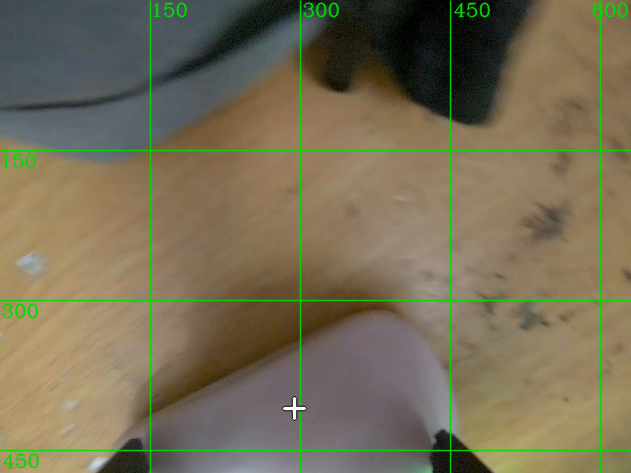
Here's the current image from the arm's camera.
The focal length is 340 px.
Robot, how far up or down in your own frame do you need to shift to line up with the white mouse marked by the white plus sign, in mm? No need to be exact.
Nudge it 11 mm up.
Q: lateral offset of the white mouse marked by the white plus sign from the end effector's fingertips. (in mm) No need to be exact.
5 mm to the right, approximately.
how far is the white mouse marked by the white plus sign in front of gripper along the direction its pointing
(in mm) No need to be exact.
I'd say 6 mm.
